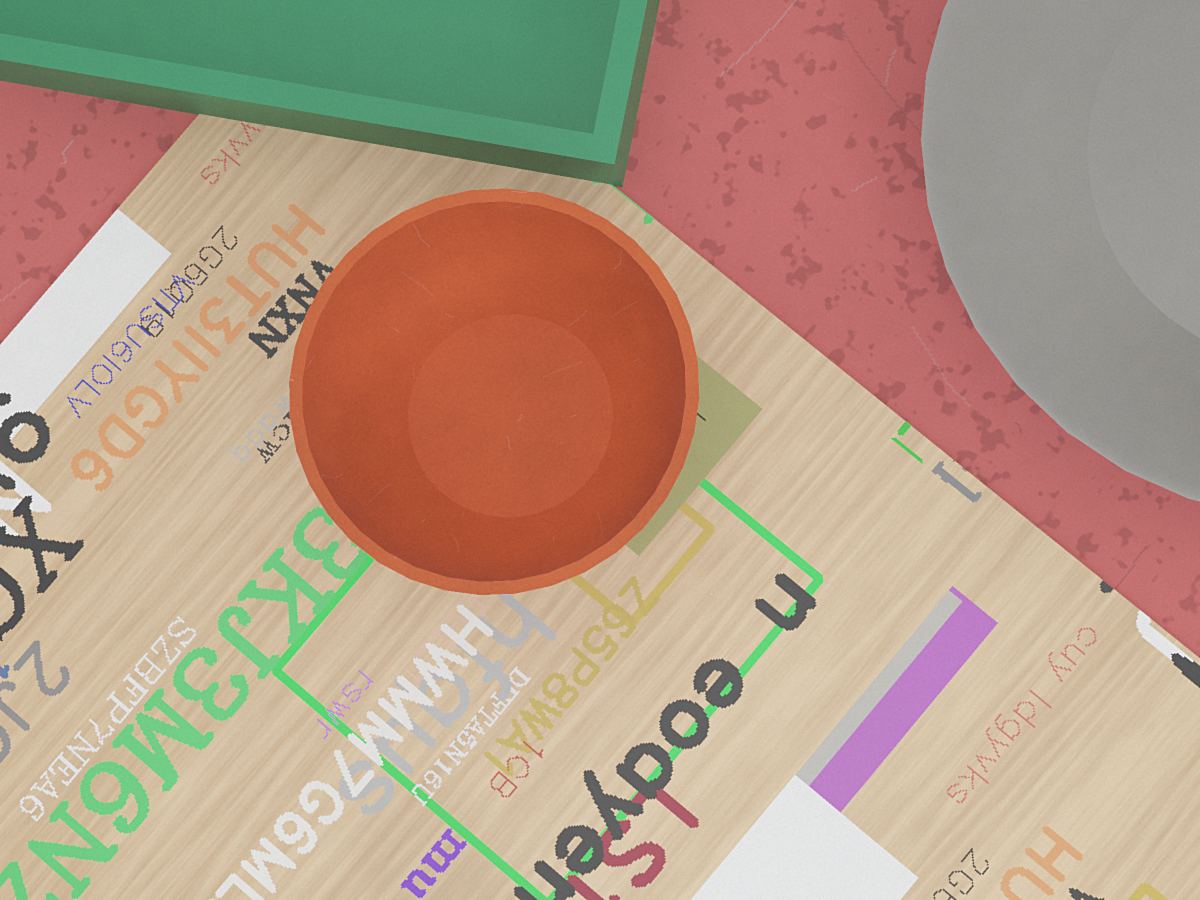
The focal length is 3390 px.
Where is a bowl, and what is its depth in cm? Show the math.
Pixel: (494, 391)
Edge pixels: (340, 528), (647, 255)
Size in the image = sqrt((647 - 340)**2 + (528 - 255)**2) = 411 px
True size ~ 9.2 cm
Depth = focal length * true size / size in the image = 3390 * 9.2 / 411 = 75.9 cm
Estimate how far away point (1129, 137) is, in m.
0.79
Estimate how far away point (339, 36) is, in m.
0.81
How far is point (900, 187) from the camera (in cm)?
79.9
